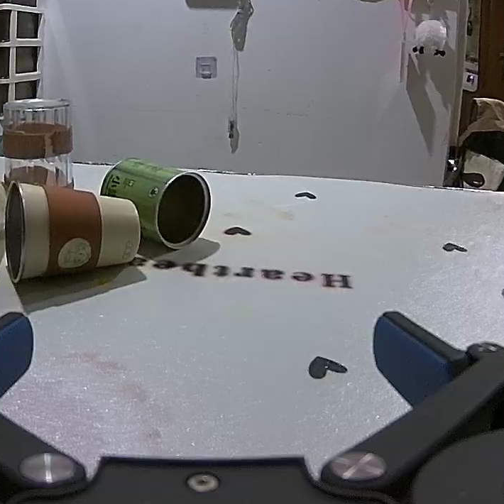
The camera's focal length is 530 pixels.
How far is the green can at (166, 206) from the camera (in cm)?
51.1
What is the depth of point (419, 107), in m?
1.286
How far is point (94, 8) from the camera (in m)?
1.356
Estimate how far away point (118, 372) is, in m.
0.304
